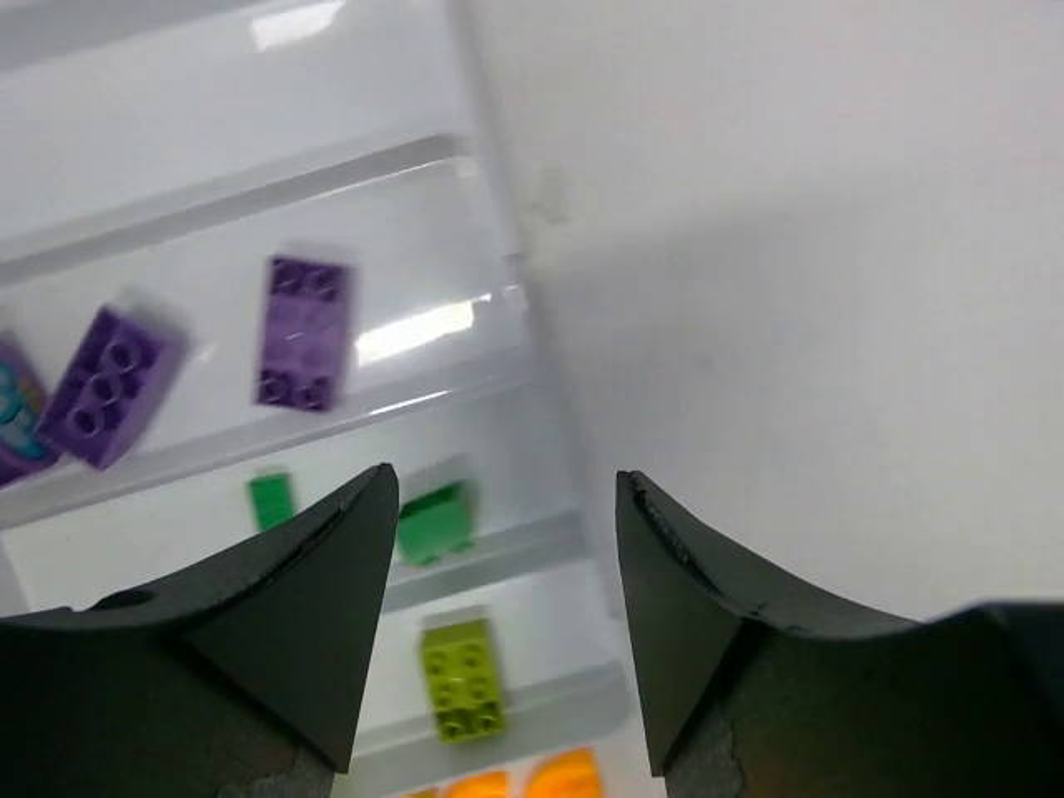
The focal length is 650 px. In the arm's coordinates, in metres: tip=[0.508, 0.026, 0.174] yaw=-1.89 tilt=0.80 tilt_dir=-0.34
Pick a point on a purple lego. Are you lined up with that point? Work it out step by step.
Purple lego: pixel (305, 336)
Going straight down, the gripper lands at: (513, 415)
Error right in the picture ≈ -0.088 m
Error up in the picture ≈ 0.035 m
Picture right, in the arm's axes = (cos(yaw), sin(yaw)) = (cos(-1.89), sin(-1.89)) = (-0.314, -0.949)
Picture up, in the arm's axes = (-sin(yaw), cos(yaw)) = (0.949, -0.314)
Move = error right · picture right + error up · picture up = -0.088 · (-0.314, -0.949) + 0.035 · (0.949, -0.314) = (0.061, 0.073) m
Goal = tip + move = (0.508, 0.026) + (0.061, 0.073) = (0.569, 0.099) m
Length of the move = √(0.061² + 0.073²) = 0.095 m
Lined up (within 0.02 m)? 0.095 ≥ 0.02, so no
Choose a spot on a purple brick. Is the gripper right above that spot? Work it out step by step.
Purple brick: pixel (35, 461)
Going straight down, the gripper lands at: (513, 415)
Error right in the picture ≈ -0.199 m
Error up in the picture ≈ -0.018 m
Picture right, in the arm's axes = (cos(yaw), sin(yaw)) = (cos(-1.89), sin(-1.89)) = (-0.314, -0.949)
Picture up, in the arm's axes = (-sin(yaw), cos(yaw)) = (0.949, -0.314)
Move = error right · picture right + error up · picture up = -0.199 · (-0.314, -0.949) + (-0.018) · (0.949, -0.314) = (0.045, 0.195) m
Goal = tip + move = (0.508, 0.026) + (0.045, 0.195) = (0.553, 0.221) m
Length of the move = √(0.045² + 0.195²) = 0.200 m
Lined up (within 0.02 m)? 0.200 ≥ 0.02, so no
